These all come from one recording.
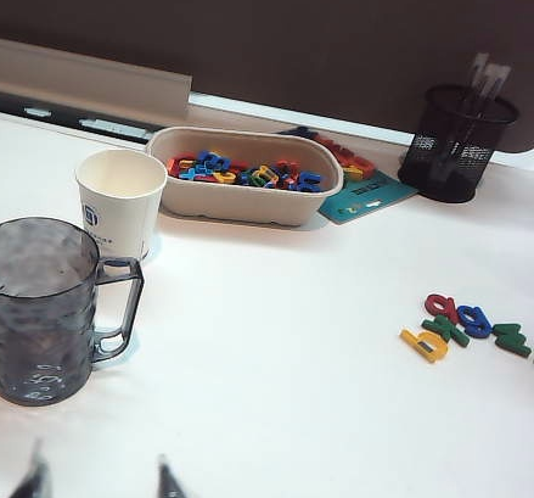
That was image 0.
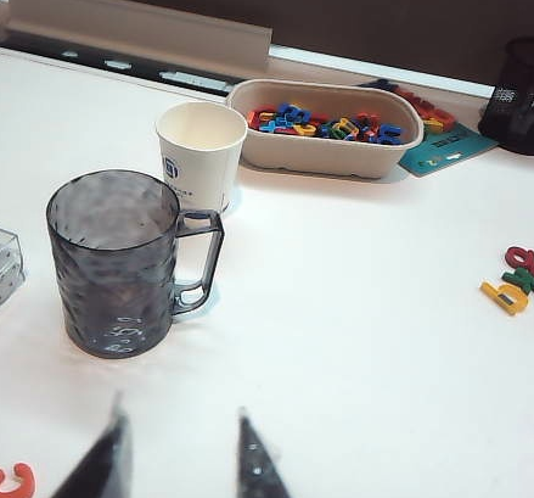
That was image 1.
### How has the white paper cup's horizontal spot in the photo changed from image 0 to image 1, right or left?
right

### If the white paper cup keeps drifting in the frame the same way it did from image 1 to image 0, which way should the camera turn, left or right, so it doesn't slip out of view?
left

